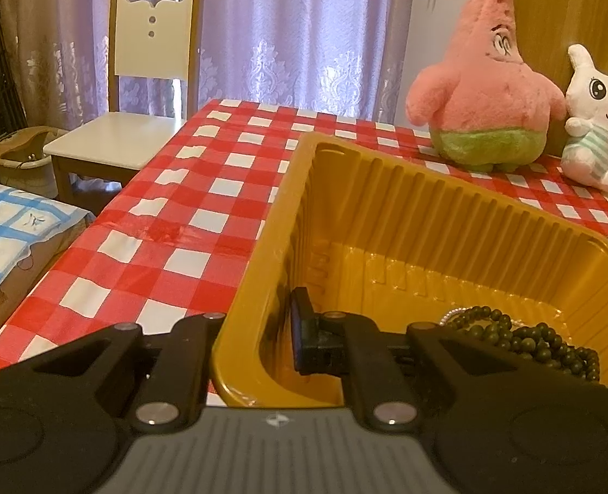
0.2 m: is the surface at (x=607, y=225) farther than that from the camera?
yes
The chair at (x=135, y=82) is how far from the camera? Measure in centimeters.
136.8 cm
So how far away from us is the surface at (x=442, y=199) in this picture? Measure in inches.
9.6 in
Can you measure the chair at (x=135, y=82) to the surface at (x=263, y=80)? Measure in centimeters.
50.2 cm
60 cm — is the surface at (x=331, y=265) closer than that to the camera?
yes
